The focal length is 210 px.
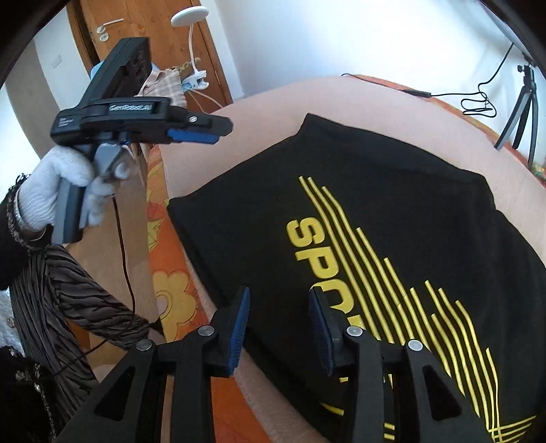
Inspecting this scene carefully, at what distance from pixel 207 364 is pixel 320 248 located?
0.096 m

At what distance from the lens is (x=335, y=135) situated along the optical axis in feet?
0.680

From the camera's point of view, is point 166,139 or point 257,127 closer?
point 166,139

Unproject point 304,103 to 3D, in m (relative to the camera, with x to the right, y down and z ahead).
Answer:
(0.050, -0.223, 0.303)

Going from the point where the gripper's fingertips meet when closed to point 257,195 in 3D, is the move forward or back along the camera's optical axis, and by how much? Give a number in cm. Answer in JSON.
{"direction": "forward", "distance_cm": 4.1}

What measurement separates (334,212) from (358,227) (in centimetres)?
2.1

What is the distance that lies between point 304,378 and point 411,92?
535 mm

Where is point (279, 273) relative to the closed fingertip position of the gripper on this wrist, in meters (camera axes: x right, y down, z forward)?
(0.002, -0.013, 0.000)

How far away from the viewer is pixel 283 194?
0.546 feet

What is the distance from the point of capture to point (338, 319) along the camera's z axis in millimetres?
85

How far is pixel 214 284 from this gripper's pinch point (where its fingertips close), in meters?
0.042

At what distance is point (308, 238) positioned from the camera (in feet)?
0.456

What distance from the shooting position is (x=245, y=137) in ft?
0.822

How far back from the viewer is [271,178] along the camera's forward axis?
0.181 meters

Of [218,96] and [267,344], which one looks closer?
[267,344]

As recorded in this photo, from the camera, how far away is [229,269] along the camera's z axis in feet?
0.450

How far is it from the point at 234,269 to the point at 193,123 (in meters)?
0.116

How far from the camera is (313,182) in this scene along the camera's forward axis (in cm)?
16.9

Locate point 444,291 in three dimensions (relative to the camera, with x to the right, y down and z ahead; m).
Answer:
(0.106, 0.035, 0.096)

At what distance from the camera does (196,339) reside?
0.068 metres

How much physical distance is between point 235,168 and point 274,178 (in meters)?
0.047

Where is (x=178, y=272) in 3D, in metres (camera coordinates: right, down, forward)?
(-0.074, 0.028, 0.149)

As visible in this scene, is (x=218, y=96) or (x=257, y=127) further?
(x=218, y=96)

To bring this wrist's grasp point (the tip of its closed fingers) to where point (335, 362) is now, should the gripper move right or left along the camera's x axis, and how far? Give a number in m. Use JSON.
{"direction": "right", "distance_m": 0.020}

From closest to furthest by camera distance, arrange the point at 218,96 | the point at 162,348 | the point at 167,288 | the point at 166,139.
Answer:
1. the point at 162,348
2. the point at 167,288
3. the point at 166,139
4. the point at 218,96

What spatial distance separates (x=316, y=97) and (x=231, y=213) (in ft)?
0.999

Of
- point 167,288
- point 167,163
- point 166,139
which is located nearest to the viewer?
point 167,288
